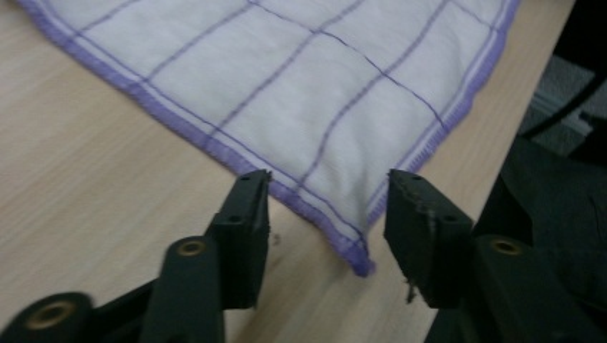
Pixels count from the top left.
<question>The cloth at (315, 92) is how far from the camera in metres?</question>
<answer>About 0.160 m.</answer>
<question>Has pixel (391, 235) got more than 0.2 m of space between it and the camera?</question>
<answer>No.</answer>
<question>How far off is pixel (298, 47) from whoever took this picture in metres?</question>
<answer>About 0.173 m.</answer>
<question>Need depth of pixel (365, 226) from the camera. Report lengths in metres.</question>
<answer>About 0.129 m.</answer>
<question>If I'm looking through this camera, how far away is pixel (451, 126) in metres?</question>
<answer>About 0.162 m.</answer>
